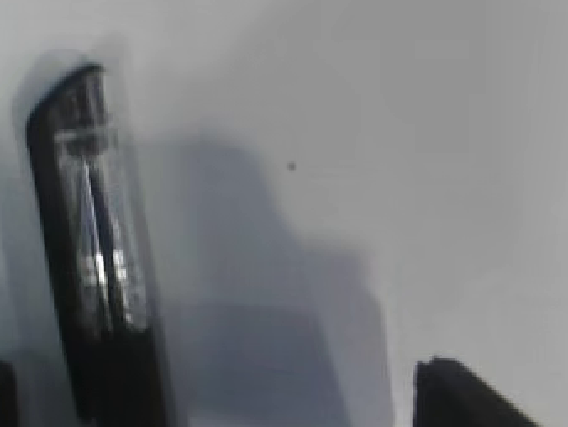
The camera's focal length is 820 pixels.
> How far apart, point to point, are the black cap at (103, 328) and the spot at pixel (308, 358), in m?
~0.033 meters.
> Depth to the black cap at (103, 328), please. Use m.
~0.114 meters.
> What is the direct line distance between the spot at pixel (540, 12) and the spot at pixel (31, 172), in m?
~0.081 meters.
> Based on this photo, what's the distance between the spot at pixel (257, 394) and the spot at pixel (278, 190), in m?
~0.031 meters.
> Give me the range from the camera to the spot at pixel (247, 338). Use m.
~0.126 meters.
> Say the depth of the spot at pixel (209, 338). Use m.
~0.124 meters.
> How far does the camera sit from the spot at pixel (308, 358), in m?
~0.128 meters.
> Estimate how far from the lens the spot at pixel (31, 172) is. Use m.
~0.114 meters.
